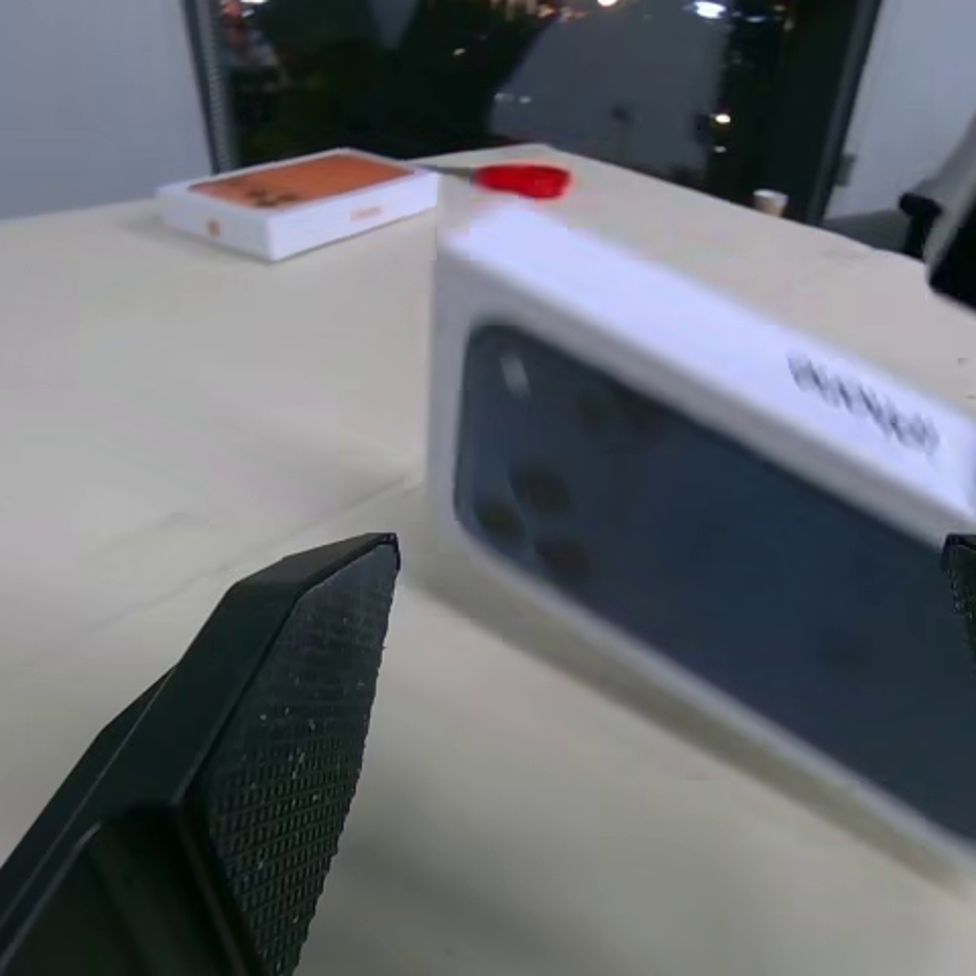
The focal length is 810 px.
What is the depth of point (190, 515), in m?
0.289
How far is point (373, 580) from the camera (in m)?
0.093
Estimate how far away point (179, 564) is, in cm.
26.7
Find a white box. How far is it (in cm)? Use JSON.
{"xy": [271, 212], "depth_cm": 50.6}
